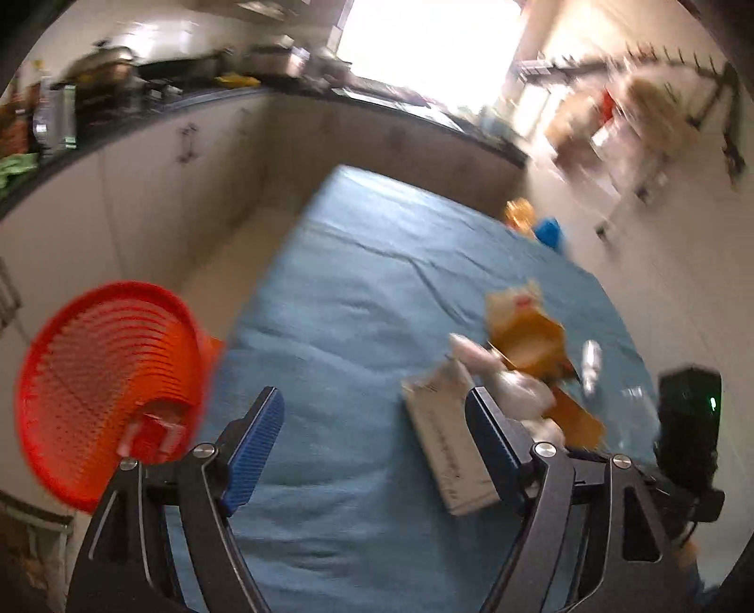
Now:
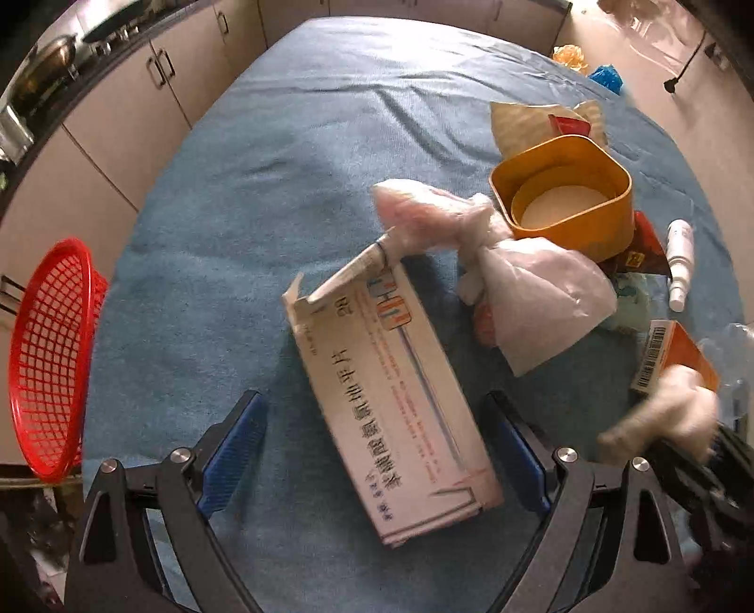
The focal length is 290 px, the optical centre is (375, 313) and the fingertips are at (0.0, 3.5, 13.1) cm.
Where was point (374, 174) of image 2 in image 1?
[422, 323]
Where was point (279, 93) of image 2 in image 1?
[348, 243]
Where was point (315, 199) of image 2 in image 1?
[393, 332]
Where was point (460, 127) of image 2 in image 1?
[462, 297]
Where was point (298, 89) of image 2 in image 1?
[360, 245]
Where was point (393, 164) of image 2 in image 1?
[431, 318]
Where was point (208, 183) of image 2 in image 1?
[316, 302]
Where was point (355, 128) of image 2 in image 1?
[405, 288]
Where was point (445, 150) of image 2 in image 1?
[455, 312]
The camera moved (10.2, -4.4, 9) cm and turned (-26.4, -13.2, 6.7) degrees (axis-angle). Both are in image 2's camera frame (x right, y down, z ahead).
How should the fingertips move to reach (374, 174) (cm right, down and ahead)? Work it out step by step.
In image 1: (422, 323)
Lens distortion: small
Corrected for the turn = (422, 323) rotated by (26.4, 13.2, -6.7) degrees = (497, 165)
Shift in x = 497 - 374 = 123 px
Pixels from centre = 497 - 375 = 122 px
Depth = (focal length * move right - pixels from centre * move ahead) / shift = (290 * 10.2 - 122 * 9) / 123 = (2958 - 1098) / 123 = 1860 / 123 = 15.1 cm
Right of the camera ~ -0.1 cm
Down from the camera ~ -7.9 cm
Offset = (right, down, depth) - fingertips = (-0.1, -7.9, 15.1) - (0.0, 3.5, 13.1) = (-0.1, -11.4, 2.0) cm
If I closed now, would that point be between the fingertips? no
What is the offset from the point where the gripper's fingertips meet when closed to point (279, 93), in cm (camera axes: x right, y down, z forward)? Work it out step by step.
In image 1: (348, 243)
Lens distortion: too large to triangulate
Depth ~ 18.0 cm
Right of the camera ~ -8.0 cm
Down from the camera ~ -18.4 cm
Offset = (right, down, depth) - fingertips = (-8.0, -18.4, 18.0) - (0.0, 3.5, 13.1) = (-8.0, -21.9, 4.9) cm
If I closed now, would that point be between the fingertips? no
